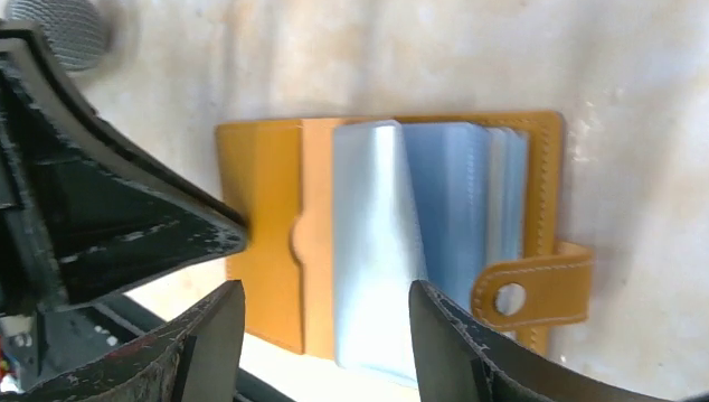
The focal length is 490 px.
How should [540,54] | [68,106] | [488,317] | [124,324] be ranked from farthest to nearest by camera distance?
[124,324], [68,106], [540,54], [488,317]

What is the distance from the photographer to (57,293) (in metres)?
0.179

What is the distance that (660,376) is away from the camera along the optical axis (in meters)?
0.146

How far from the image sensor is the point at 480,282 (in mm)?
130

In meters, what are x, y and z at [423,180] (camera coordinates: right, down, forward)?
(0.023, -0.007, 0.166)

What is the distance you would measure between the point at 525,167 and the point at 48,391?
141 millimetres

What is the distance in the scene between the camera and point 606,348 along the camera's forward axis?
0.504 ft

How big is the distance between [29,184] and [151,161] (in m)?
0.054

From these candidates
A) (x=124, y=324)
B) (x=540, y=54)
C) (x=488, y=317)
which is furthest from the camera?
(x=124, y=324)

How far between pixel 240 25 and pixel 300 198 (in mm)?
89

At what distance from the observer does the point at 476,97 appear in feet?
0.556

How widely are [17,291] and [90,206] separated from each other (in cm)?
3.9

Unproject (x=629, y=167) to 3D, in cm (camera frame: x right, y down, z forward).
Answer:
(8.1, -1.0, 14.6)

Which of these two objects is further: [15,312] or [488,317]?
[15,312]

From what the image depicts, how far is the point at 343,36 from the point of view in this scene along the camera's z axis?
0.197 m

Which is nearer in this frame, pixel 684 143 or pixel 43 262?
pixel 684 143

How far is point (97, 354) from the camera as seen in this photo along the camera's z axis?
341 mm

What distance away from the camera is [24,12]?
0.819ft

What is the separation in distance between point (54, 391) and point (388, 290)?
4.56 inches

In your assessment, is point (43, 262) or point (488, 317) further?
point (43, 262)

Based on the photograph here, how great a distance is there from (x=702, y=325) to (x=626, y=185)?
45 mm

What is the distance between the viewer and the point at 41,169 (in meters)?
0.164

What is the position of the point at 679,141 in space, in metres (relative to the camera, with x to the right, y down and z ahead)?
(0.091, -0.017, 0.138)
